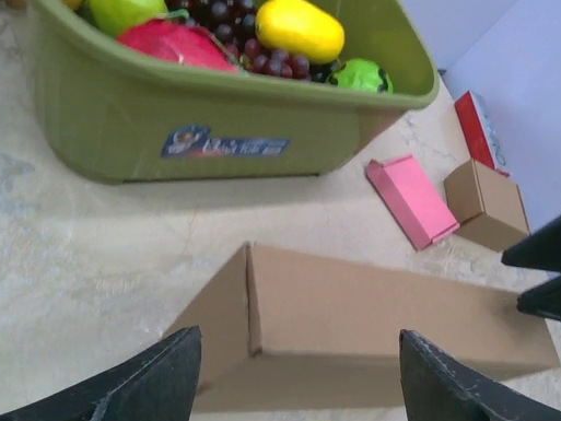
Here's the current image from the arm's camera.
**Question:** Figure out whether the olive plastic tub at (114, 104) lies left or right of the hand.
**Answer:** left

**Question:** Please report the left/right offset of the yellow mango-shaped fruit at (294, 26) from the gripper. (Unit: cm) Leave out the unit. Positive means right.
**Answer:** -1.8

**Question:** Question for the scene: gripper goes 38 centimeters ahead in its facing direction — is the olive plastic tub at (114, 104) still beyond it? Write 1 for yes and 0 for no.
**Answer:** 0

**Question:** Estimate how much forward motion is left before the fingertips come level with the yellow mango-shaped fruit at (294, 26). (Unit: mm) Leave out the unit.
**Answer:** 409

